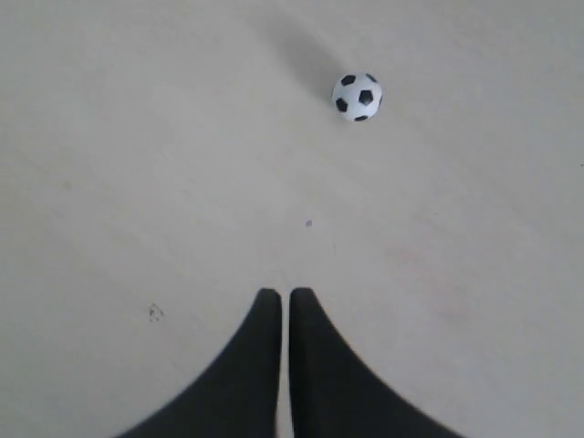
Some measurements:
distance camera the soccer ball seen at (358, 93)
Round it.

The soccer ball seen at (358, 93) sits about 31 centimeters away.

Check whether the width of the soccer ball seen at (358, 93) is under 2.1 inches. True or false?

True

